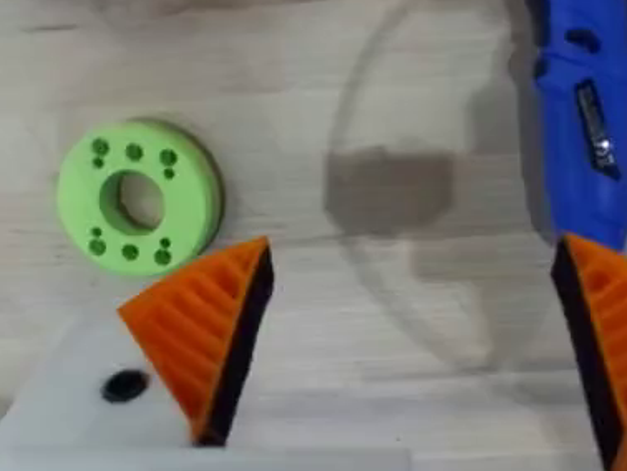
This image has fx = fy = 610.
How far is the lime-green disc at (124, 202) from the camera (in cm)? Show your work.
Real size ≈ 9.3 cm
Edges: (60, 218), (217, 179)
Size in pixels = √((217 − 60)² + (218 − 179)²) = 162 px
Distance = focal length × real size / size in pixels = 610 × 9.3 / 162 = 35.0 cm
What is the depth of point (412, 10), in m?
0.326
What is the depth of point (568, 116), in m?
0.295
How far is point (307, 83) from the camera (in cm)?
33.8
